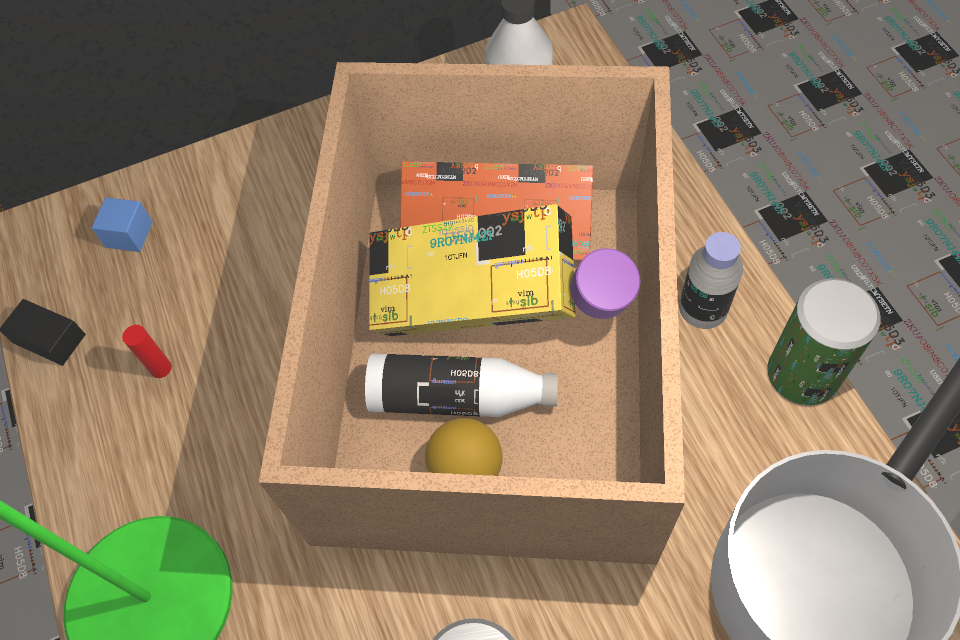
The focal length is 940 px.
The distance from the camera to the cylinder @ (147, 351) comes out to 0.862 meters.
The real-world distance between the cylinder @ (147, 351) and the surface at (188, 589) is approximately 0.218 meters.
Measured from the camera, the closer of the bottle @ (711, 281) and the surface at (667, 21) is the bottle @ (711, 281).
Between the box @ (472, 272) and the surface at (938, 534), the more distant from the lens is the box @ (472, 272).
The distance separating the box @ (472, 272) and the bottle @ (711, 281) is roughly 0.211 meters.
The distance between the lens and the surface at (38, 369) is 0.917 meters.
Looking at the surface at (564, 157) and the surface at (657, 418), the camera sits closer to the surface at (657, 418).
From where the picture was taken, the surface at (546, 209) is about 0.816 meters away.
